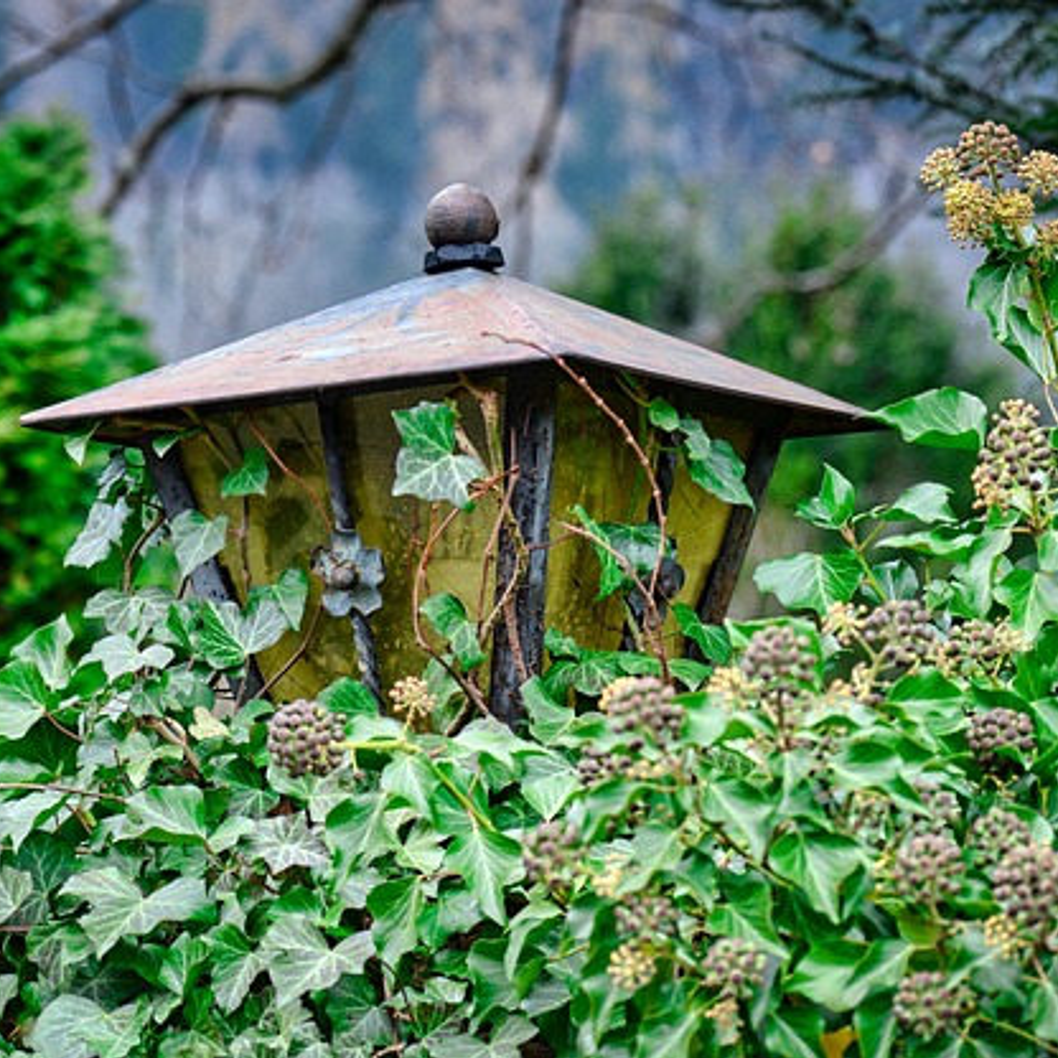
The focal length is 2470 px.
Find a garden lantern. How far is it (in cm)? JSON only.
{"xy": [489, 461], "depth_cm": 108.0}
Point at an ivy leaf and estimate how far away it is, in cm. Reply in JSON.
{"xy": [128, 904], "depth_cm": 103.3}
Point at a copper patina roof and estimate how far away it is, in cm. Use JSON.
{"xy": [433, 354], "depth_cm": 104.9}
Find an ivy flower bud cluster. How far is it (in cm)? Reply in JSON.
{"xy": [995, 189], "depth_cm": 104.9}
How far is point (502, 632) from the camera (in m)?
1.10
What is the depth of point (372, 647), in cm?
111.8
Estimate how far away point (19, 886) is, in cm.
108.6
